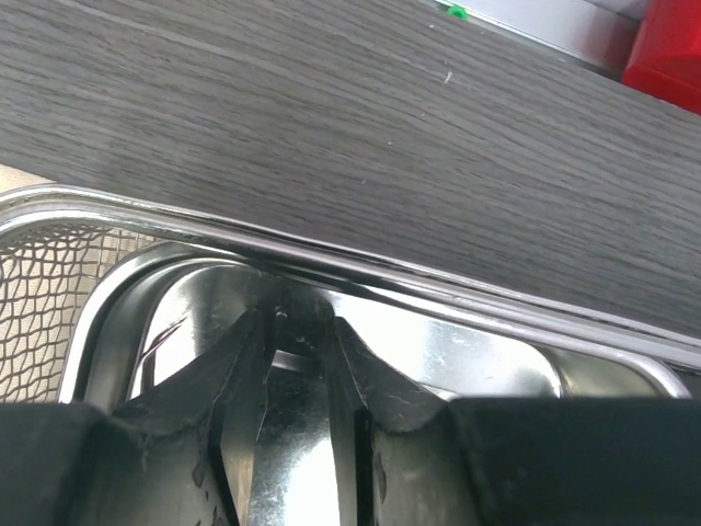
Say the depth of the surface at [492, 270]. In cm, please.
17.3 cm

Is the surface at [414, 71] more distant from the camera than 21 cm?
no

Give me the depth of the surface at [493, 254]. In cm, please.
17.3 cm

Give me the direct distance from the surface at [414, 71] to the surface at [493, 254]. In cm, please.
6.9 cm

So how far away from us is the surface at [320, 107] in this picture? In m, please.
0.159 m

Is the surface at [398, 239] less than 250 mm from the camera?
yes

